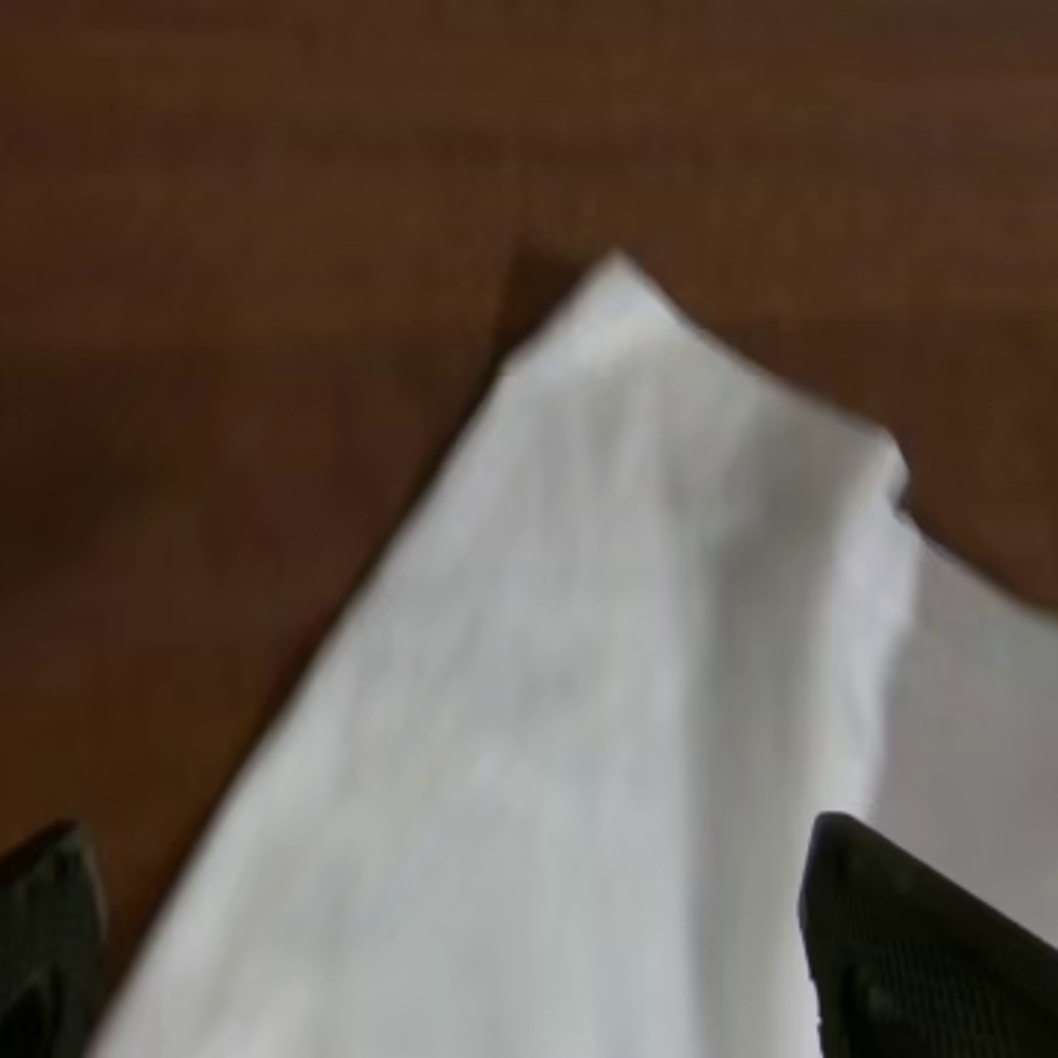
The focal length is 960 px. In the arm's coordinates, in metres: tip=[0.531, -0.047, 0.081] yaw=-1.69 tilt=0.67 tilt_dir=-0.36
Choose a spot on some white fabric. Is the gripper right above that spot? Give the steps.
White fabric: at (662, 618)
Where the gripper would land: (367, 795)
Error right in the picture ≈ 0.060 m
Error up in the picture ≈ 0.035 m
Picture right, in the arm's axes = (cos(yaw), sin(yaw)) = (cos(-1.69), sin(-1.69)) = (-0.119, -0.993)
Picture up, in the arm's axes = (-sin(yaw), cos(yaw)) = (0.993, -0.119)
Move = error right * picture right + error up * picture up = 0.060 * (-0.119, -0.993) + 0.035 * (0.993, -0.119) = (0.028, -0.064) m
Target = tip + move = (0.531, -0.047) + (0.028, -0.064) = (0.559, -0.111) m
Distance to move = sqrt(0.028^2 + (-0.064)^2) = 0.070 m
Lined up (within 0.02 m)? 0.070 >= 0.02, so no
